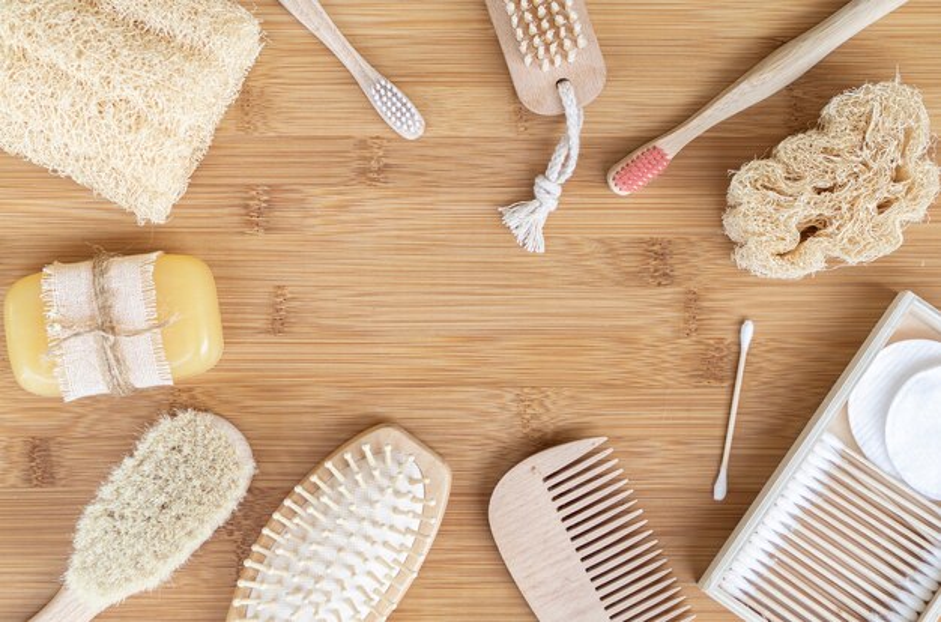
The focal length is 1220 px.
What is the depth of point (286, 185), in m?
0.52
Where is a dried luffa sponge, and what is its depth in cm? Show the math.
Location: (836, 187)
Endpoints: (735, 262), (928, 119)
Apparent size = sqrt((928 - 735)**2 + (262 - 119)**2) = 240 px
True size ~ 9.6 cm
Distance = focal length * true size / apparent size = 1220 * 9.6 / 240 = 48.8 cm
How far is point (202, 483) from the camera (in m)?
0.50
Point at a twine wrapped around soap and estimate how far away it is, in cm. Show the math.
Location: (104, 326)
Endpoints: (92, 260), (119, 395)
Apparent size = sqrt((119 - 92)**2 + (395 - 260)**2) = 138 px
True size ~ 5.6 cm
Distance = focal length * true size / apparent size = 1220 * 5.6 / 138 = 49.5 cm
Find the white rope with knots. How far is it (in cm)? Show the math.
Location: (550, 179)
Endpoints: (523, 247), (574, 89)
Apparent size = sqrt((574 - 523)**2 + (247 - 89)**2) = 166 px
True size ~ 6.9 cm
Distance = focal length * true size / apparent size = 1220 * 6.9 / 166 = 50.7 cm
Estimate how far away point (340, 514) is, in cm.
50.0
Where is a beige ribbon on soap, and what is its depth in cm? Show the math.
Location: (105, 329)
Endpoints: (96, 253), (118, 395)
Apparent size = sqrt((118 - 96)**2 + (395 - 253)**2) = 144 px
True size ~ 5.8 cm
Distance = focal length * true size / apparent size = 1220 * 5.8 / 144 = 49.1 cm
